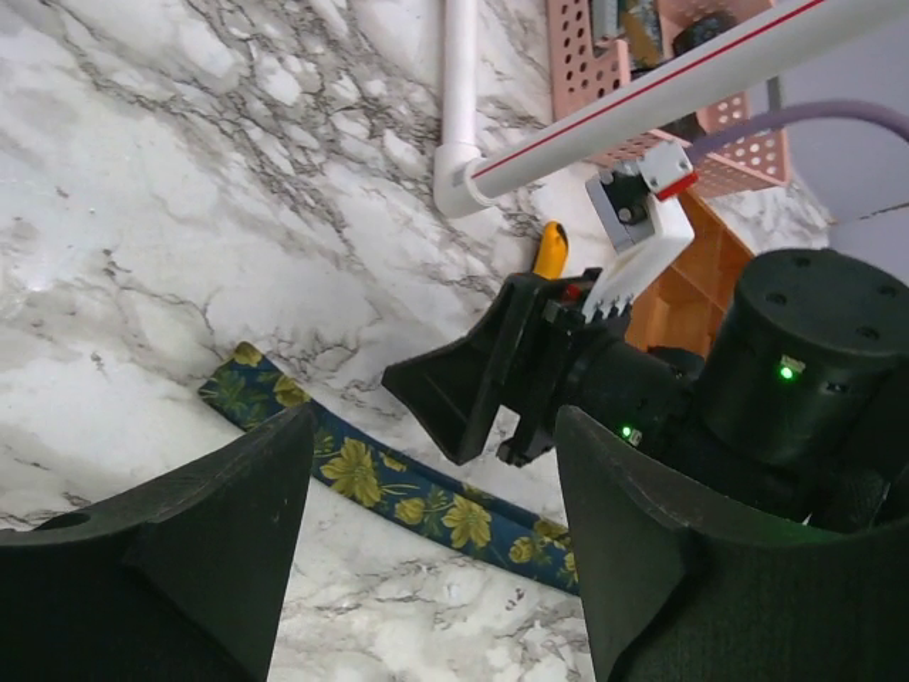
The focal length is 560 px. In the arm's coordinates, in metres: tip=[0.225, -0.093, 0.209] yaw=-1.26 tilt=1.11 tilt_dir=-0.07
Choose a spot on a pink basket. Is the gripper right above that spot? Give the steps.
Pink basket: at (598, 78)
Where the gripper would land: (239, 414)
Offset right in the image ~ 0.254 m
Offset up in the image ~ 0.264 m
Image right, in the arm's axes = (cos(yaw), sin(yaw)) = (cos(-1.26), sin(-1.26)) = (0.306, -0.952)
Image up, in the arm's axes = (-sin(yaw), cos(yaw)) = (0.952, 0.306)
Move = offset right * image right + offset up * image up = 0.254 * (0.306, -0.952) + 0.264 * (0.952, 0.306) = (0.329, -0.161) m
Target = tip + move = (0.225, -0.093) + (0.329, -0.161) = (0.554, -0.254) m
Length of the move = sqrt(0.329**2 + (-0.161)**2) = 0.366 m
Lined up (within 0.02 m)? 0.366 >= 0.02, so no
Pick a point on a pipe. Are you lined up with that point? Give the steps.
Pipe: at (793, 31)
Where the gripper would land: (239, 414)
Offset right in the image ~ 0.134 m
Offset up in the image ~ 0.145 m
Image right, in the arm's axes = (cos(yaw), sin(yaw)) = (cos(-1.26), sin(-1.26)) = (0.306, -0.952)
Image up, in the arm's axes = (-sin(yaw), cos(yaw)) = (0.952, 0.306)
Move = offset right * image right + offset up * image up = 0.134 * (0.306, -0.952) + 0.145 * (0.952, 0.306) = (0.179, -0.083) m
Target = tip + move = (0.225, -0.093) + (0.179, -0.083) = (0.404, -0.176) m
Length of the move = sqrt(0.179**2 + (-0.083)**2) = 0.197 m
Lined up (within 0.02 m)? 0.197 >= 0.02, so no
